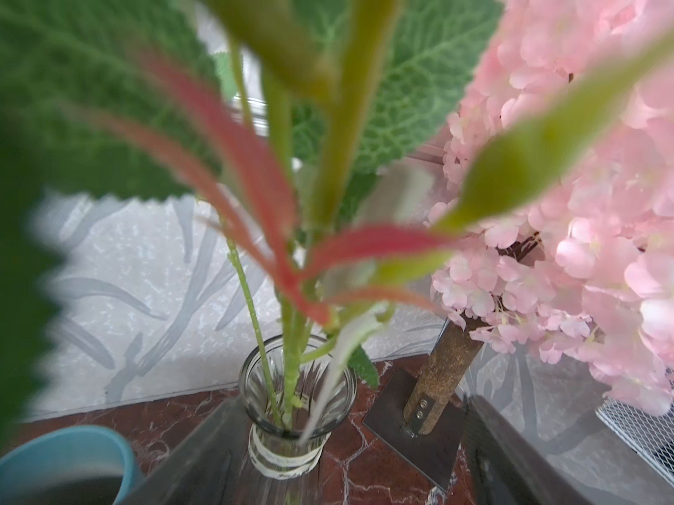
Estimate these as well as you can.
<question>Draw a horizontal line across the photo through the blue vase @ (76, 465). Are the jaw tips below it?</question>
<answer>No.</answer>
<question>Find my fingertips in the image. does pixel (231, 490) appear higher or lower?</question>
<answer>Pixel (231, 490) is lower in the image.</answer>
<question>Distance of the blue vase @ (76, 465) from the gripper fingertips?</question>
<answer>The gap is 19.8 centimeters.</answer>
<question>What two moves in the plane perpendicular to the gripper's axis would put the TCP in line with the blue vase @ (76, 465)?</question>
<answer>Move 16.8 centimeters to the left and 9.8 centimeters down.</answer>
